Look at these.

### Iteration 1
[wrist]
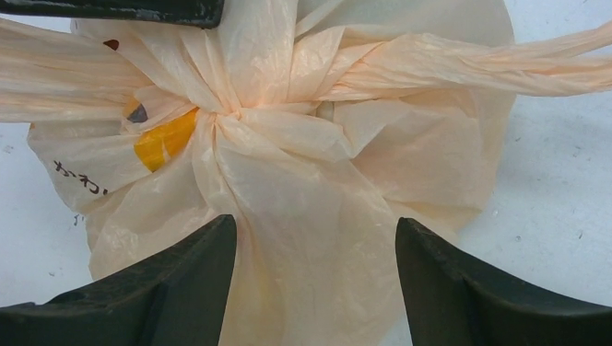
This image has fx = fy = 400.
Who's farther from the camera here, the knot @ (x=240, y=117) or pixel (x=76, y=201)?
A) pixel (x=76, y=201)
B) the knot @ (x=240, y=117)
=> A

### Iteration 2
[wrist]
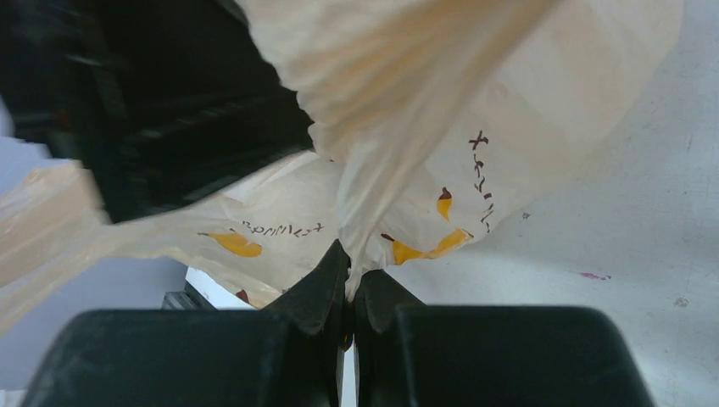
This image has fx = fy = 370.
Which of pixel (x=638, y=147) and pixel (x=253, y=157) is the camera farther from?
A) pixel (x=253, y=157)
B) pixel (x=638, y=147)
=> B
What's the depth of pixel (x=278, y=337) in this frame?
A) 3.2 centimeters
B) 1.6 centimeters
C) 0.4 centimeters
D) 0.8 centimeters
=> A
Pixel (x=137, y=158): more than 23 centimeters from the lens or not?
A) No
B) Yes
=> A
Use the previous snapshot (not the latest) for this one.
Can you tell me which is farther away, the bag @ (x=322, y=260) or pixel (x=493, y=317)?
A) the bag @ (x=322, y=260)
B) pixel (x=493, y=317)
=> A
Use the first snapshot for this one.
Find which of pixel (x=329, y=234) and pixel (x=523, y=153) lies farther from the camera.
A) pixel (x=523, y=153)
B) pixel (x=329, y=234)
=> A
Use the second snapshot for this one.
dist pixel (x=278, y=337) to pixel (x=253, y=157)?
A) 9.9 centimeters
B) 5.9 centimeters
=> A
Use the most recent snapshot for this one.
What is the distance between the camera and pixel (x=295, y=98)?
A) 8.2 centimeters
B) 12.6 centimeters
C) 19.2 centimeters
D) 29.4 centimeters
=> B
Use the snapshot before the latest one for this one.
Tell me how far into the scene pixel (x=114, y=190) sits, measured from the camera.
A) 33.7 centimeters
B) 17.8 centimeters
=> B
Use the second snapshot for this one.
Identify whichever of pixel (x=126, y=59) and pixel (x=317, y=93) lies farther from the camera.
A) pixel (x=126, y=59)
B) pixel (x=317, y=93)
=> B
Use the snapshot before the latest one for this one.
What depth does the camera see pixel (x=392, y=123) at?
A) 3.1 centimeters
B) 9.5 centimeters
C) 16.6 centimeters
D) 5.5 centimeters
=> C
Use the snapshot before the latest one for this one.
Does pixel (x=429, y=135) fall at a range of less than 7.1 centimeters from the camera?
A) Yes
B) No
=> B
